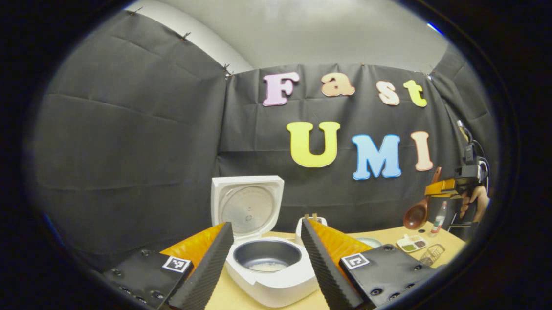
Estimate depth: point (x=337, y=224). (in metres) Answer: About 0.913 metres from the camera.
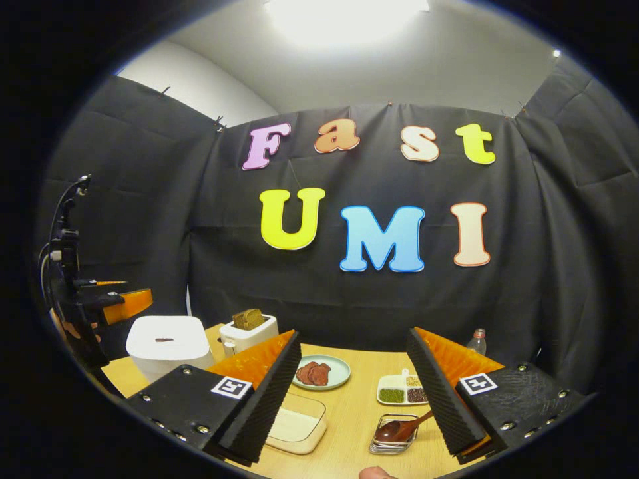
Estimate depth: point (x=358, y=273). (in metres) Answer: About 0.869 metres from the camera.
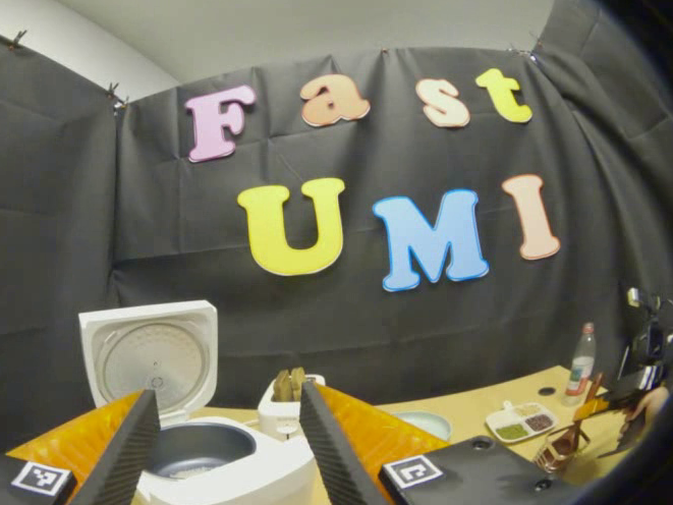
Estimate depth: point (x=290, y=202). (in metres) Answer: About 1.084 metres from the camera.
